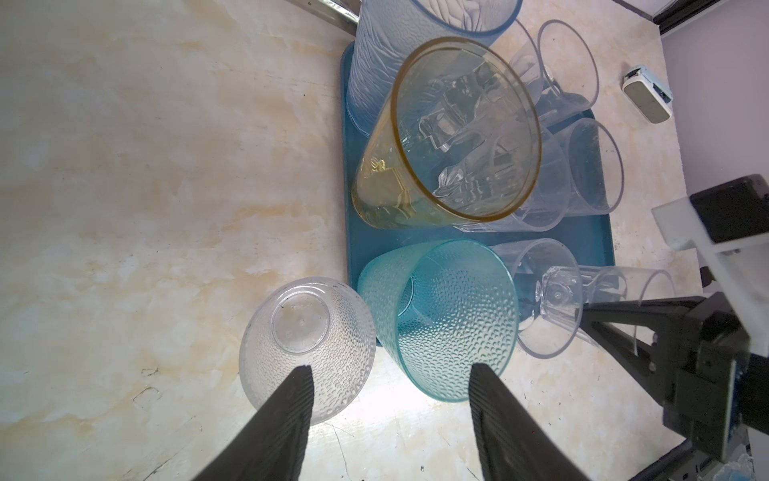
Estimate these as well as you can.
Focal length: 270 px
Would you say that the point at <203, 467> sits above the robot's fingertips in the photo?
No.
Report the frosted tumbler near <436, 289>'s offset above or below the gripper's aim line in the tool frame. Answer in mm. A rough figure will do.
Down 51 millimeters.
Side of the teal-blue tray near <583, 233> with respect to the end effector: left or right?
Right.
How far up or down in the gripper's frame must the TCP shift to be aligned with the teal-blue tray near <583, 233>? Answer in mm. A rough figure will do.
Down 83 millimeters.
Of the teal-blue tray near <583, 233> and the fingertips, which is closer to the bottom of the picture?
The fingertips.
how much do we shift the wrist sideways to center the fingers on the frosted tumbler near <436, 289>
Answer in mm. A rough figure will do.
Right 40 millimeters.
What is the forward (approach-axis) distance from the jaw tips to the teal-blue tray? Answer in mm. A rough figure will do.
About 268 millimeters.
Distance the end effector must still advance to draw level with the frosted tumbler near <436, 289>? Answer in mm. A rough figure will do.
About 113 millimeters.
